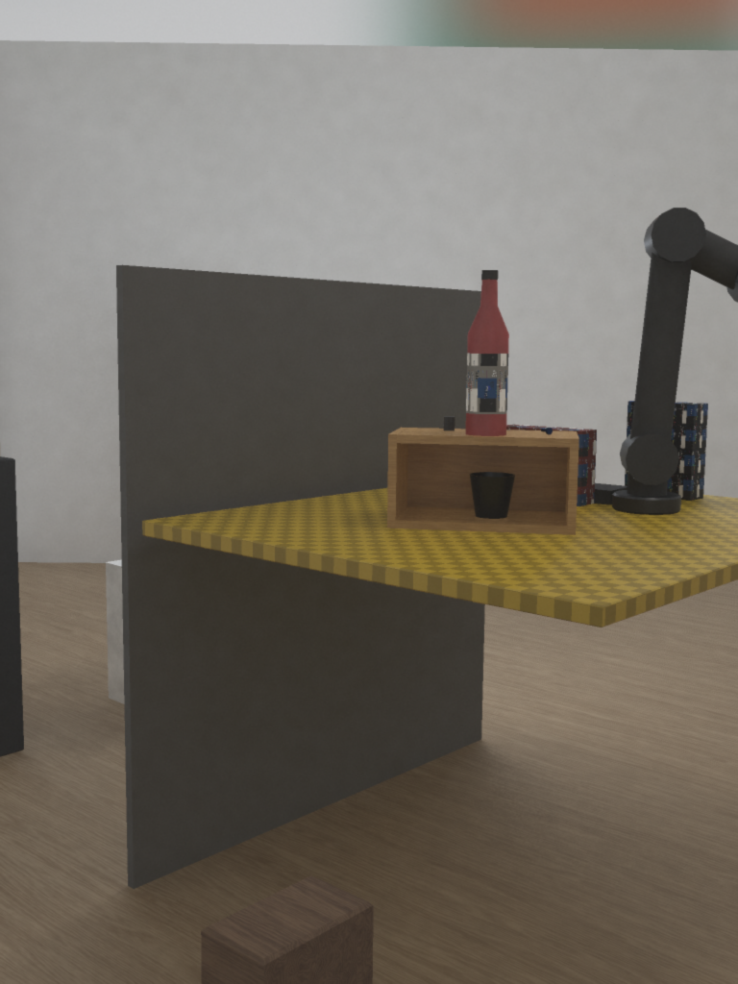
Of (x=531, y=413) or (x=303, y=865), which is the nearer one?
(x=303, y=865)

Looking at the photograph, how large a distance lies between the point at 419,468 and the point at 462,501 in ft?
0.356

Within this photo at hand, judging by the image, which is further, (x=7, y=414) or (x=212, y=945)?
(x=7, y=414)

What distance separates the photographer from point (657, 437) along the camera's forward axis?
7.382ft

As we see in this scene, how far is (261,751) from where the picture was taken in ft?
8.108

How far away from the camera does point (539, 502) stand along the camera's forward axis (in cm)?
219.1

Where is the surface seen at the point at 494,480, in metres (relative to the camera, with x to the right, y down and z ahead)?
(0.234, -0.021, 2.067)

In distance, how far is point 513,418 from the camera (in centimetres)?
546.6

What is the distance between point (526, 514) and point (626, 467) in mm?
284

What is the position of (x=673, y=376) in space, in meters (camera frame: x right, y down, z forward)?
(0.620, -0.236, 2.256)

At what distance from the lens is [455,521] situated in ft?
6.738

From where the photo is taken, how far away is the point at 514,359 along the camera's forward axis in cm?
542.9

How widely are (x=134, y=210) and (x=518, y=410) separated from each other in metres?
2.100

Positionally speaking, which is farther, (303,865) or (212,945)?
(303,865)

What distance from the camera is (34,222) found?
5.321 metres

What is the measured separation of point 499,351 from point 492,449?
0.820ft

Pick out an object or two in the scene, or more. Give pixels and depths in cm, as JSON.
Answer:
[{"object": "bottle", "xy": [487, 365], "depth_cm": 201.0}]

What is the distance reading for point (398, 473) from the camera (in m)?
2.076
